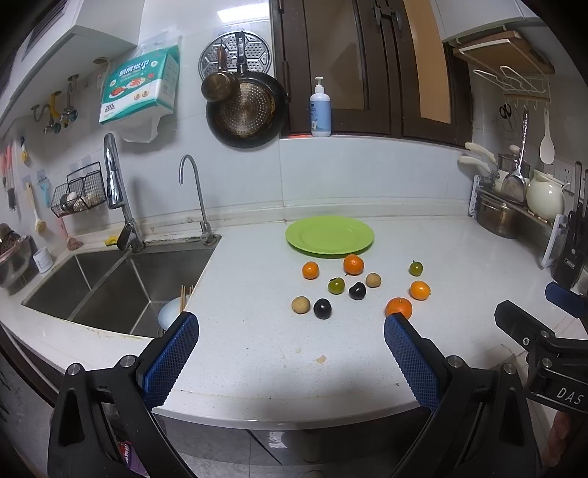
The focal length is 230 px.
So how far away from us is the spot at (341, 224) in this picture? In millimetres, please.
Along the camera's viewing axis, the spot at (341, 224) is 610 millimetres out.
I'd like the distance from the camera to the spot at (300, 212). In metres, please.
From where the picture was taken, the spot at (300, 212) is about 0.675 metres away.
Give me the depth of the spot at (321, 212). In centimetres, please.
The distance between the lens and the spot at (321, 212) is 67.5 centimetres.
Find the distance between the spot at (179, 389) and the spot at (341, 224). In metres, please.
A string stretched from the spot at (179, 389) to the spot at (341, 224) would measure 0.540 metres.
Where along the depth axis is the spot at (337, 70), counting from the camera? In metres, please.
From where the picture was taken, the spot at (337, 70) is about 0.546 metres away.
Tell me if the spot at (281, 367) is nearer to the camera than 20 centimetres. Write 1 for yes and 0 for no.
0
